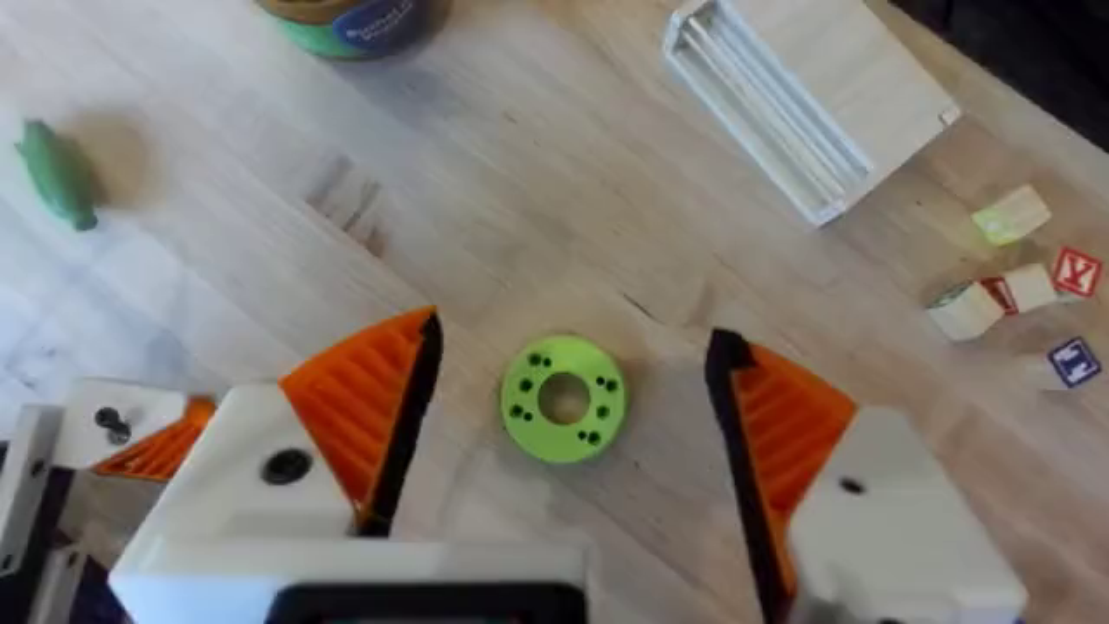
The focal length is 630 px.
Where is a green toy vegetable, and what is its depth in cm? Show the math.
Position in the image: (56, 174)
Endpoints: (24, 120), (94, 226)
Size in the image = √((94 - 24)² + (226 - 120)²) = 127 px
True size ≈ 9.0 cm
Distance = focal length × true size / size in the image = 630 × 9.0 / 127 = 44.6 cm
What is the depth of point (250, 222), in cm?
48.0
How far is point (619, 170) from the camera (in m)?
0.485
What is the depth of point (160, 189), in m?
0.483
